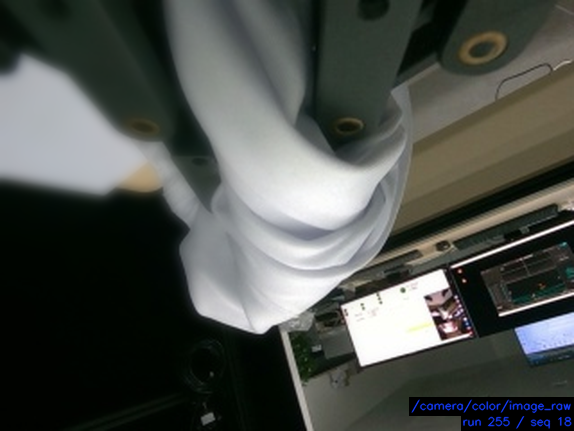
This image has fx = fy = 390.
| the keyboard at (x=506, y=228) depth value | 1.74m |
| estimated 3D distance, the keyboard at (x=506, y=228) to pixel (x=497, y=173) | 0.30m |
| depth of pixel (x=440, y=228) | 1.49m |
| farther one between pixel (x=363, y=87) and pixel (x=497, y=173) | pixel (x=497, y=173) |
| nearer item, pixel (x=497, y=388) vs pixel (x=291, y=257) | pixel (x=291, y=257) |
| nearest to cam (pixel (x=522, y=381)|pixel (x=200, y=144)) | pixel (x=200, y=144) |
